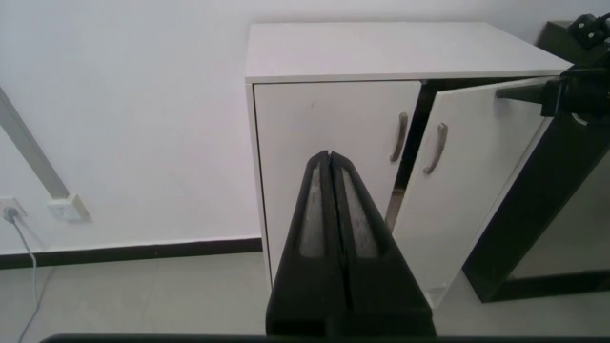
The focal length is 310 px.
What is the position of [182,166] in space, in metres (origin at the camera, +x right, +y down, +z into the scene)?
(-0.307, -0.022, 0.796)

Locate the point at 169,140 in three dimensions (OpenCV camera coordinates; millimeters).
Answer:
(-319, -82, 746)

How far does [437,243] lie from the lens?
2.262 ft

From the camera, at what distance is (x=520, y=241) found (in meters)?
0.74

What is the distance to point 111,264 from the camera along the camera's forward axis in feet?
3.23

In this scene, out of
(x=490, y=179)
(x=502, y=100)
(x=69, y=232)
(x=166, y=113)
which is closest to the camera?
(x=502, y=100)

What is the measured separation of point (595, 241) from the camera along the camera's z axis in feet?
2.60

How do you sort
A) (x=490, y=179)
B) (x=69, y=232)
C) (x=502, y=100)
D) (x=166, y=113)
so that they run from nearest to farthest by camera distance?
(x=502, y=100), (x=490, y=179), (x=166, y=113), (x=69, y=232)

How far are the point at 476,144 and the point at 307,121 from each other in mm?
286

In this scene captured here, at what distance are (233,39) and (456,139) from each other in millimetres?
452

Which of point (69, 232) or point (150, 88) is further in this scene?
point (69, 232)

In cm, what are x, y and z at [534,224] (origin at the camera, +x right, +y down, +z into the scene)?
(52.1, 11.2, 70.3)

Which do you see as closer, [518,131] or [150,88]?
[518,131]

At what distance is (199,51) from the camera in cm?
62.9

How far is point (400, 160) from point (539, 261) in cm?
58.0

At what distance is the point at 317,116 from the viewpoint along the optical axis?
444mm

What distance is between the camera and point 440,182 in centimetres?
55.8

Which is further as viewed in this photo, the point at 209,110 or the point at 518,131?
the point at 209,110

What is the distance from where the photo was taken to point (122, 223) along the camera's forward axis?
902mm

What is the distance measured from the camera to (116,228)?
35.88 inches

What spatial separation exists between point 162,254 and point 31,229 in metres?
0.35

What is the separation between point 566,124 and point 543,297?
0.63 meters

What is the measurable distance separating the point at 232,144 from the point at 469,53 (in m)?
0.53
